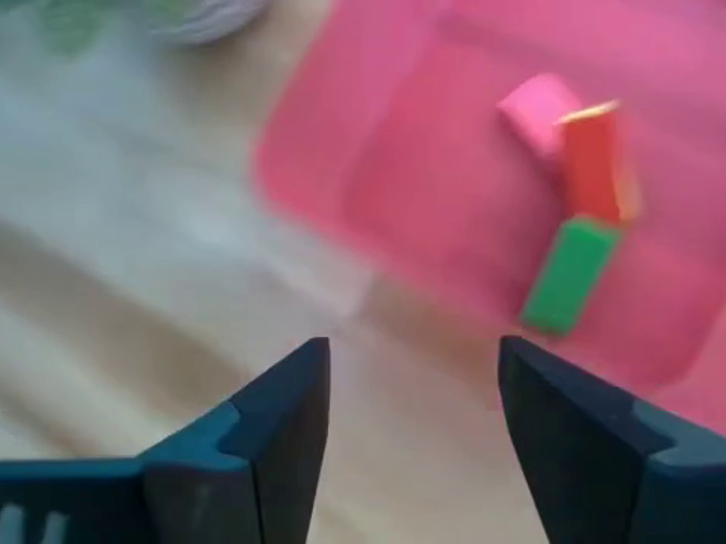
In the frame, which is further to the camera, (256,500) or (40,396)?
(40,396)

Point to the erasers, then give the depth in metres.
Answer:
(578,159), 0.185 metres

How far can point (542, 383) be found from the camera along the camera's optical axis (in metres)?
0.083

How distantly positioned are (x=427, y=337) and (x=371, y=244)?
0.049 metres

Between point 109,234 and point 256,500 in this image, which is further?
point 109,234

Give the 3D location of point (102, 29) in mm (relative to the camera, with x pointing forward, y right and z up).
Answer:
(262, -138, 129)

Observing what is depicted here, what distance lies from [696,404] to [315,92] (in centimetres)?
21.3

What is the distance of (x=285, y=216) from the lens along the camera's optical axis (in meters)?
0.232

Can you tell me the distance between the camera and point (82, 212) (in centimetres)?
25.3

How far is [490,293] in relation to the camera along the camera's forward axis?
0.210 metres

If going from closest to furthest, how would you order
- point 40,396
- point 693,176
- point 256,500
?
point 256,500 < point 693,176 < point 40,396

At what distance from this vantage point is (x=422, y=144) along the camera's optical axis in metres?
0.222

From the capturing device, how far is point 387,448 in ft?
0.696

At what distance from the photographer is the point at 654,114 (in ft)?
0.671

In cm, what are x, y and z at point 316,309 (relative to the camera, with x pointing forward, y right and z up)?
(22.4, -2.1, -1.7)

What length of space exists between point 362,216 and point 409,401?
0.084 meters

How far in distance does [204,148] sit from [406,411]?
0.158m

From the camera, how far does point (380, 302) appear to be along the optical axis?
0.719ft
